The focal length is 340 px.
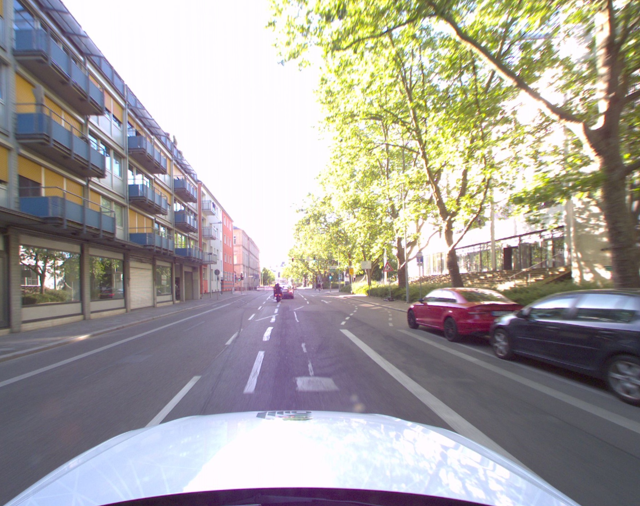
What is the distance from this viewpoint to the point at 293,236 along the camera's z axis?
4801 cm

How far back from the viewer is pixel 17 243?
1012 centimetres

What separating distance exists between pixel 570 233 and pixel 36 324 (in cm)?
2824

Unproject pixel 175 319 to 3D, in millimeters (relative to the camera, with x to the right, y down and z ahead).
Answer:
(-6976, 3143, 15101)

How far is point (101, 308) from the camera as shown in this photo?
49.3ft

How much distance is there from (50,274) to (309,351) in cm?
1817

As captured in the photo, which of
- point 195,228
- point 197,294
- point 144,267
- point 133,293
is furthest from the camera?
point 197,294

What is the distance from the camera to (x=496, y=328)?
7.56 m

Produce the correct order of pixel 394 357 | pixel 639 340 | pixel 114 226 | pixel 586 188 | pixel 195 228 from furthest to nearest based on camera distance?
pixel 195 228
pixel 114 226
pixel 586 188
pixel 394 357
pixel 639 340

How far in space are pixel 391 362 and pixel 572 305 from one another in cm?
298

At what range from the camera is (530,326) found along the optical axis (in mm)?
6443

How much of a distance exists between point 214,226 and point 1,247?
3251 centimetres

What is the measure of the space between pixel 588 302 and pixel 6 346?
12764 millimetres

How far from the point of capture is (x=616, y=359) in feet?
16.0

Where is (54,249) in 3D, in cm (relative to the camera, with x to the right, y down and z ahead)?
(-1044, -17, 1205)

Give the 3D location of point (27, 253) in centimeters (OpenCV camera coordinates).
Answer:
(-1194, -4, 1235)

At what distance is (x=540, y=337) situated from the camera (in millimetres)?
6177

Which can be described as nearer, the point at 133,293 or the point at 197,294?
the point at 133,293

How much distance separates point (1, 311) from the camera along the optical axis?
939cm

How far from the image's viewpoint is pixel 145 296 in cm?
2016

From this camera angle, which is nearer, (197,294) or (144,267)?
(144,267)

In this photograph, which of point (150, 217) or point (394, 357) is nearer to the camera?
point (394, 357)

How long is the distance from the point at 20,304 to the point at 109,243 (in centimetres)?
574
